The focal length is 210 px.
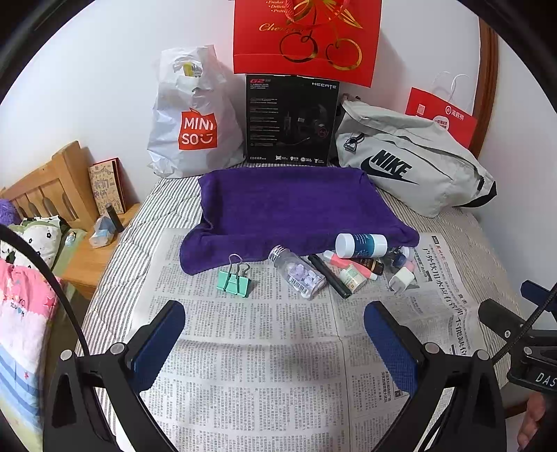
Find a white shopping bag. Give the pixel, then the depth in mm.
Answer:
(189, 118), 364 mm

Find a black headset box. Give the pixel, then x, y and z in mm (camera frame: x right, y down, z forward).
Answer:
[290,122], at (36, -278, 444)

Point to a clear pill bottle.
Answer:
(299, 272)

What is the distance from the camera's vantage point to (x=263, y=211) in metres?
0.384

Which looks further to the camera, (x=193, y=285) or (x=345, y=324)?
(x=193, y=285)

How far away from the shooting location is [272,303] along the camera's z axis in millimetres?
266

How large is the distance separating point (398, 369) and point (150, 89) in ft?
2.425

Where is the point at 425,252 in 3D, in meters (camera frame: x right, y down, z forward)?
(0.277, 0.021, 0.326)

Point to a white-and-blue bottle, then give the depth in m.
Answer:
(362,244), 0.285 m

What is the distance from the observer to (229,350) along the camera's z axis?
20.9cm

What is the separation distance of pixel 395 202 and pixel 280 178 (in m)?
0.274

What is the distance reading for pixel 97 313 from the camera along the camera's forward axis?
228 mm

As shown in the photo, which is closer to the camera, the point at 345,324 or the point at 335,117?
the point at 345,324

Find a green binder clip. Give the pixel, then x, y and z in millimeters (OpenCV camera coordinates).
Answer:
(234, 281), at (-53, 51, 270)

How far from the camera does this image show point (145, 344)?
0.217 feet

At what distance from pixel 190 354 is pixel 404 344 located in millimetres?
218

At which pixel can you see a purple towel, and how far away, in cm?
[289,205], 39.8 cm

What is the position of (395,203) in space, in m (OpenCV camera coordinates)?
(0.280, -0.089, 0.436)

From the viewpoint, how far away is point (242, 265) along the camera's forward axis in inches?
12.05

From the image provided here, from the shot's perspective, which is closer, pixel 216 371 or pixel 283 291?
pixel 216 371

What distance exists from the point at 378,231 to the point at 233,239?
0.224 metres

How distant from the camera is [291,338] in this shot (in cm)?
23.0

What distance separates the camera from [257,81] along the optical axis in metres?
0.368
